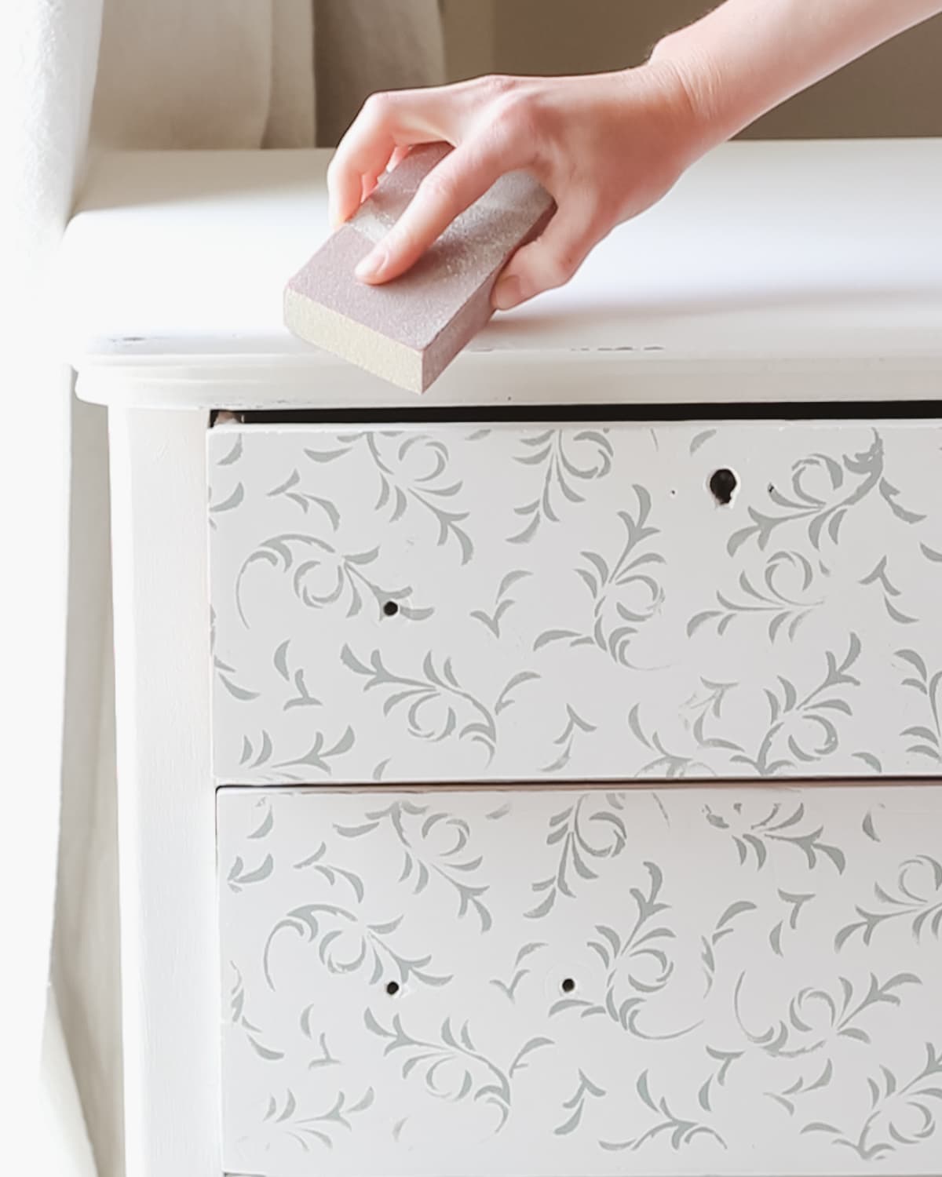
the pink sanding sponge distance from viewpoint: 0.759 m
the point at (476, 371) z distance from camera: 0.793 m
the point at (360, 448) observed depth: 0.793 m
d(the pink sanding sponge located at (426, 289), the point at (188, 784)): 0.224 m
the point at (932, 296) depth from viewpoint: 0.801 m
